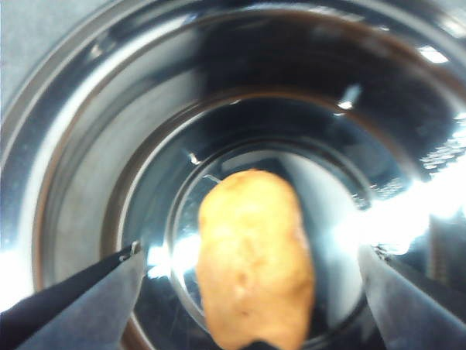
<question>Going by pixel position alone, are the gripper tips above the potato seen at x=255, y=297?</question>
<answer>Yes.</answer>
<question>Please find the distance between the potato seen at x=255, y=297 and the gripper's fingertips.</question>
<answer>3.5cm from the fingertips.</answer>
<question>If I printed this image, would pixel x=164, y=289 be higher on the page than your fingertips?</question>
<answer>No.</answer>
